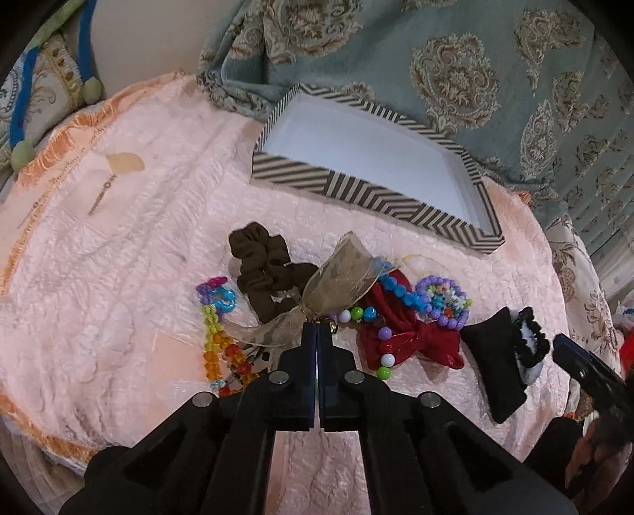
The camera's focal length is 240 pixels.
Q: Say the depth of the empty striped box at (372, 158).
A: ~31 cm
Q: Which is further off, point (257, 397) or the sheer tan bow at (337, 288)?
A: the sheer tan bow at (337, 288)
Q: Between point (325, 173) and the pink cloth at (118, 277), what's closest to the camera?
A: the pink cloth at (118, 277)
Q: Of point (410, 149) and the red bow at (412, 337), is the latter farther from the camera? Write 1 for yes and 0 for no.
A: 0
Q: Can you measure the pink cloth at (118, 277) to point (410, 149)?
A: ~43 cm
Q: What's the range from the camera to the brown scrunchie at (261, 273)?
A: ~16 cm
